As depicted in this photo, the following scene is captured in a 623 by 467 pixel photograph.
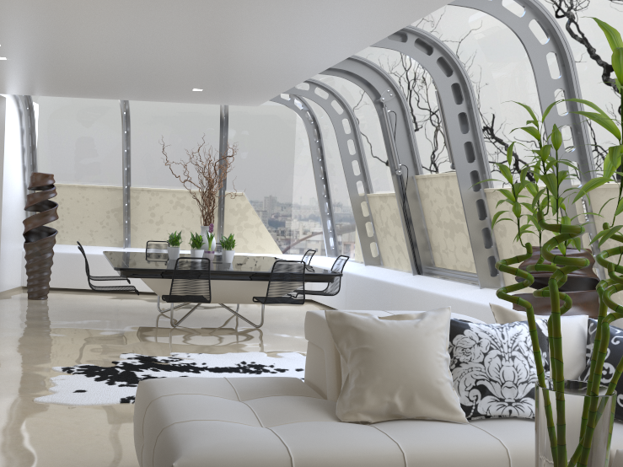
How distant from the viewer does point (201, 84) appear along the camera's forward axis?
29.4 feet

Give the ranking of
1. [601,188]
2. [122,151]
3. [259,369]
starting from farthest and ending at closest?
[122,151] → [259,369] → [601,188]

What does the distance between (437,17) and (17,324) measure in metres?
5.53

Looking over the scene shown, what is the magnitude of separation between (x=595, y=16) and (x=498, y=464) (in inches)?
151

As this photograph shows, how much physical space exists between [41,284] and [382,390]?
27.3ft

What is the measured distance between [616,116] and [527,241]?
1.71 m

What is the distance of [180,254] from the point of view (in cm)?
1033

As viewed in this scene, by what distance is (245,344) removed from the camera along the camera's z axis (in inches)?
308

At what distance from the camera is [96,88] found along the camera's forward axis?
9.57m

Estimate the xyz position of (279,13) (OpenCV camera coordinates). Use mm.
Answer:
(-246, -1676, 5707)

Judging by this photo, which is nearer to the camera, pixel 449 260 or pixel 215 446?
pixel 215 446

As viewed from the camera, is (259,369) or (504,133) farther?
(504,133)

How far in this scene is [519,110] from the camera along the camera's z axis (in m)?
6.85

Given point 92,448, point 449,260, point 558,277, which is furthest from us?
point 449,260

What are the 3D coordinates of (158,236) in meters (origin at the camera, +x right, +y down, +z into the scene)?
(-2.53, 0.05, 12.26)

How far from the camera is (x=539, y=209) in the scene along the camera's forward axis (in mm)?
2235

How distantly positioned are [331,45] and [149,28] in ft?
5.25

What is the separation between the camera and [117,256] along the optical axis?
365 inches

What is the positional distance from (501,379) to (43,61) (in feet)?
20.7

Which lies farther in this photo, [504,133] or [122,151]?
[122,151]

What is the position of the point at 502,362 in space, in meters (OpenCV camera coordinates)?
(0.87, 0.59, 3.47)

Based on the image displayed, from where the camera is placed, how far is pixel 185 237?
40.3ft

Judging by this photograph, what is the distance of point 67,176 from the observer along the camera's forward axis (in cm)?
1194
